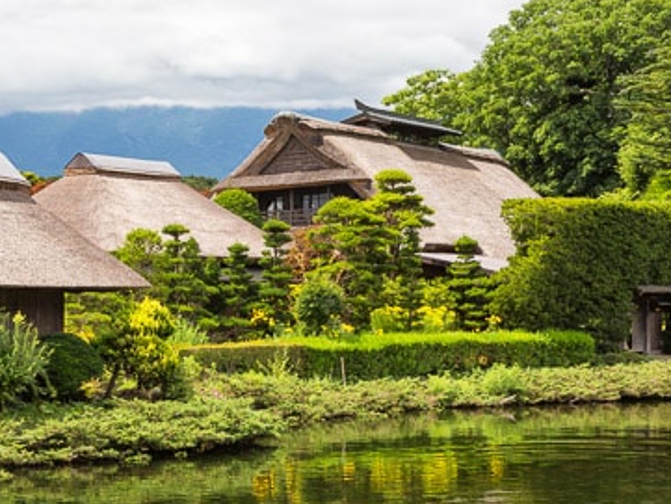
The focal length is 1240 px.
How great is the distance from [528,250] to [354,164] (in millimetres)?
10299

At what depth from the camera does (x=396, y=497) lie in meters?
16.6

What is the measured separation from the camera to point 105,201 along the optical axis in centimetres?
3684

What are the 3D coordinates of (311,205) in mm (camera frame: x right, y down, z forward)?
(-909, -1736, 46444)

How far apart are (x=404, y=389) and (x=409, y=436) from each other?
464 centimetres

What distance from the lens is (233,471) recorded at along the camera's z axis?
19371 millimetres

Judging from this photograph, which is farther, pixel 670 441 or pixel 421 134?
pixel 421 134

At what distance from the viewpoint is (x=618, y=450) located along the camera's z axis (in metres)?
21.2

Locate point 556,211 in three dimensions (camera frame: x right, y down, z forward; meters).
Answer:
(6.36, -1.18, 36.29)

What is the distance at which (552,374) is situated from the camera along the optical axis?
3130 centimetres

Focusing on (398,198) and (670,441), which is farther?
(398,198)

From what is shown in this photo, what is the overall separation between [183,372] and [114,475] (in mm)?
6300

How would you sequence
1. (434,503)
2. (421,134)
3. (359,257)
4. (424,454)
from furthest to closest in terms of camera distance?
1. (421,134)
2. (359,257)
3. (424,454)
4. (434,503)

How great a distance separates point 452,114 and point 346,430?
43837 mm

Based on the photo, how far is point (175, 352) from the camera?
81.2ft

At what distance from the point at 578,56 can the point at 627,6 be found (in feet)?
10.1

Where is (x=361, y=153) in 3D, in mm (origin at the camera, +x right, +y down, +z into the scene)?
(948, -3623, 45799)

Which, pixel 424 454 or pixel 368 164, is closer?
pixel 424 454

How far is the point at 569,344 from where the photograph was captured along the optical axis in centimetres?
3477

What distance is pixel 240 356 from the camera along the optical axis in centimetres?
2827

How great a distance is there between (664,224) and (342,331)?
1305 cm

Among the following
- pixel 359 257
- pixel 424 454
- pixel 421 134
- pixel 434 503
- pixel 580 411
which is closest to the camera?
pixel 434 503

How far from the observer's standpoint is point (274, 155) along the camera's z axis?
47412mm
